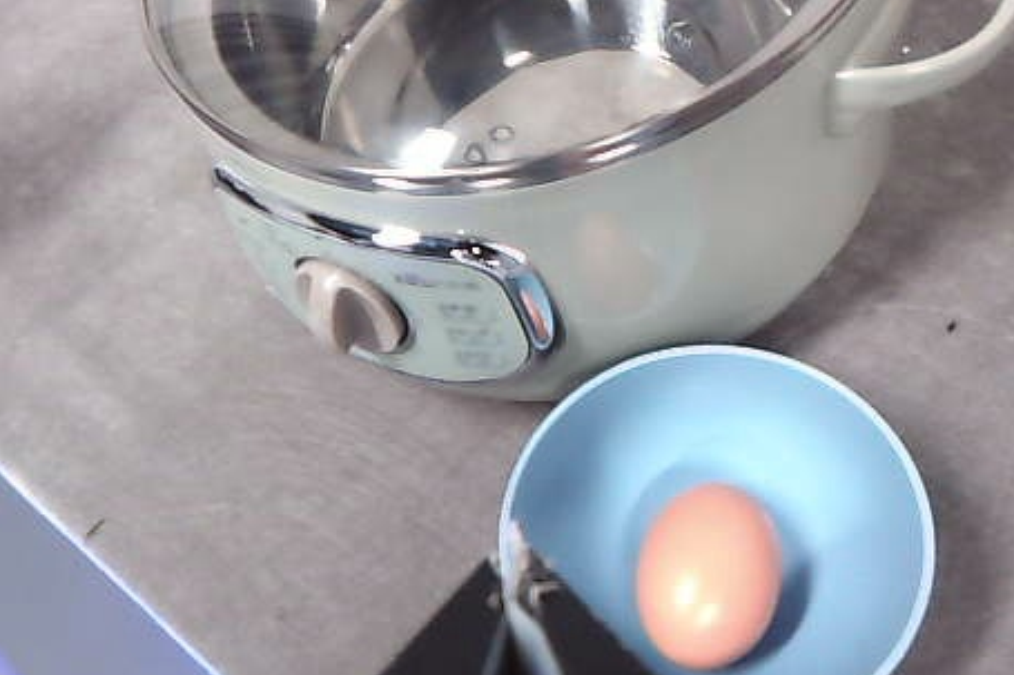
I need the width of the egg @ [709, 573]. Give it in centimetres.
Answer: 4.3 cm.
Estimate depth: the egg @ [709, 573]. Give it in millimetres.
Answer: 296 mm.
